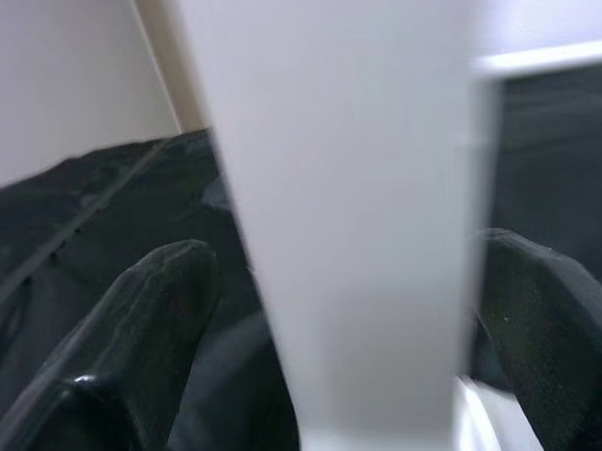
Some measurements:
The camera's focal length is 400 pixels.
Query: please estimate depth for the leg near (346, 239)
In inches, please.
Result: 2.7 in
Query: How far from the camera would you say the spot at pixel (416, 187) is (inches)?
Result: 2.6 in
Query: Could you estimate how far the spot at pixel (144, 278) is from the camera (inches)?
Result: 2.9 in
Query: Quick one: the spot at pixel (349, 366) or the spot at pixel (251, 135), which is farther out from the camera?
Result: The spot at pixel (349, 366)
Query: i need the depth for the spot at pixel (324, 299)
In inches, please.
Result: 3.1 in
